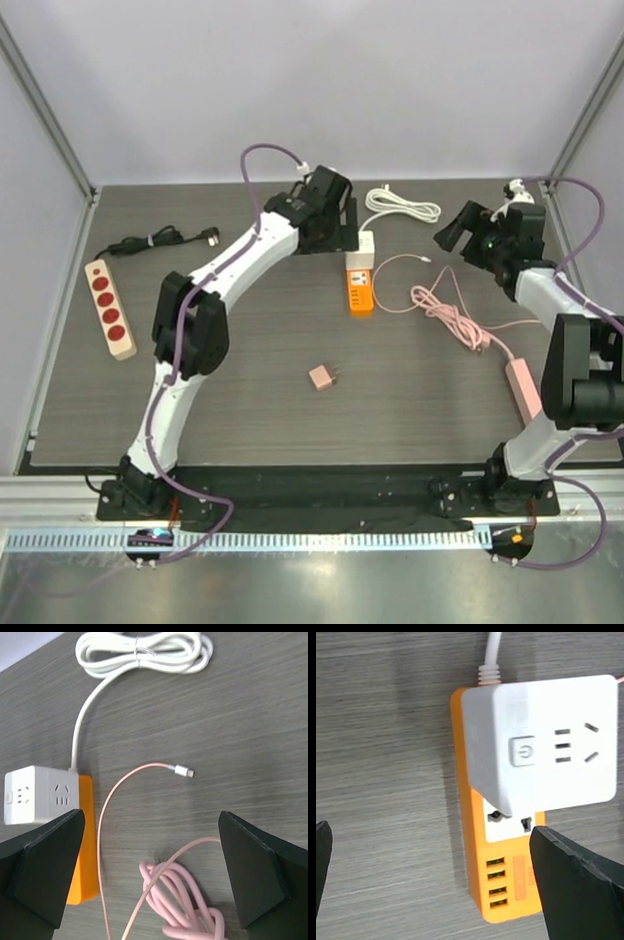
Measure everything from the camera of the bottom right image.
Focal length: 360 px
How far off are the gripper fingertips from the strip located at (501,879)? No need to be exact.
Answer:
11 centimeters
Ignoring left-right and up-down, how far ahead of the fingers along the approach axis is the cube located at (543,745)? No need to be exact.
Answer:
4 centimeters
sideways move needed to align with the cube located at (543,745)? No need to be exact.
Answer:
right: 5 centimeters
